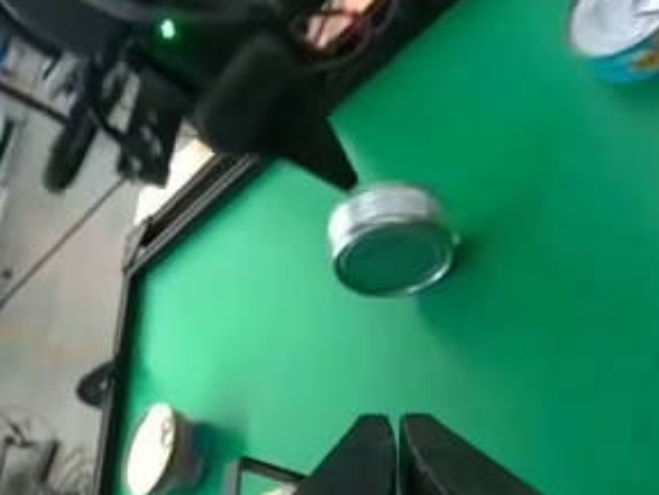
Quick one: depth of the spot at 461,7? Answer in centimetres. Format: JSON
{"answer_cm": 63.3}
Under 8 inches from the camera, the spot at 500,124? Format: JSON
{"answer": false}
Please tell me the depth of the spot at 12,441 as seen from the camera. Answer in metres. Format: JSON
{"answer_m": 3.499}
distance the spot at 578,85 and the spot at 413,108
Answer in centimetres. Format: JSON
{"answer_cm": 16.1}
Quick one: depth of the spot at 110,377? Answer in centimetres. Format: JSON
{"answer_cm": 84.8}
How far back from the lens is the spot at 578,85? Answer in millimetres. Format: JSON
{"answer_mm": 492}
